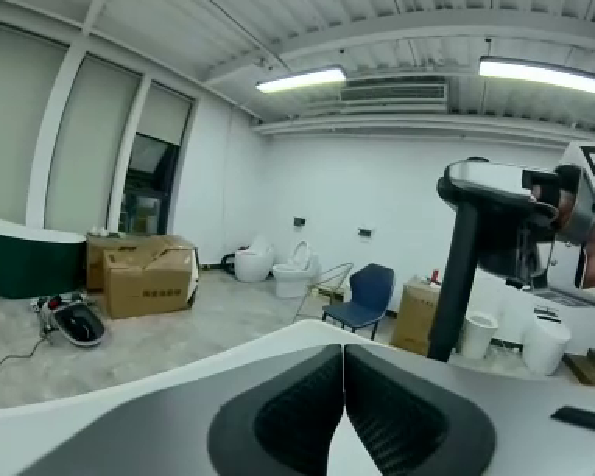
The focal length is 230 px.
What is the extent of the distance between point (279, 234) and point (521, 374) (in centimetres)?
387.8

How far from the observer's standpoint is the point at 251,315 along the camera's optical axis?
2.52m

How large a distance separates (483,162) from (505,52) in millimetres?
2481

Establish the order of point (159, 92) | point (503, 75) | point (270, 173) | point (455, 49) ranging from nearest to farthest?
1. point (503, 75)
2. point (455, 49)
3. point (159, 92)
4. point (270, 173)

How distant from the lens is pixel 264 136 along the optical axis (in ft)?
13.99

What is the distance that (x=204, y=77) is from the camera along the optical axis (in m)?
2.90

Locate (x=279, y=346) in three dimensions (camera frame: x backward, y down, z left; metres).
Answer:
(-1.057, 0.504, 0.093)

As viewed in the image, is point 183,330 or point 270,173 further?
point 270,173

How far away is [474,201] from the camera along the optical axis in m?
0.19

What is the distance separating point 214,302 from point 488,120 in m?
3.70

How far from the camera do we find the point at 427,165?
2709mm

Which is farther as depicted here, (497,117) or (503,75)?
(497,117)

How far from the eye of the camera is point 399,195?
2936 millimetres

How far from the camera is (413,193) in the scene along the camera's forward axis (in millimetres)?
2822

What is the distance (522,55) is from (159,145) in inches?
172.73

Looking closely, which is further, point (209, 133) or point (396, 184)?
point (209, 133)

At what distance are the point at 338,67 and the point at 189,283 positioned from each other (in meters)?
2.54

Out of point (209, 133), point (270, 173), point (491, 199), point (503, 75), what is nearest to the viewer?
point (491, 199)

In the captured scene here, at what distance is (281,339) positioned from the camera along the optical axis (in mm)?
1081

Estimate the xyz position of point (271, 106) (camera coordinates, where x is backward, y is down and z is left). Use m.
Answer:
(-3.697, -2.210, 0.490)

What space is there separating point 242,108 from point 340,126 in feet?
5.34

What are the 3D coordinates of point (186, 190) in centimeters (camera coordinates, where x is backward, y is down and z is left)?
(-337.5, -68.5, 165.3)

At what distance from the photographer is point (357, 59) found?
212.1cm
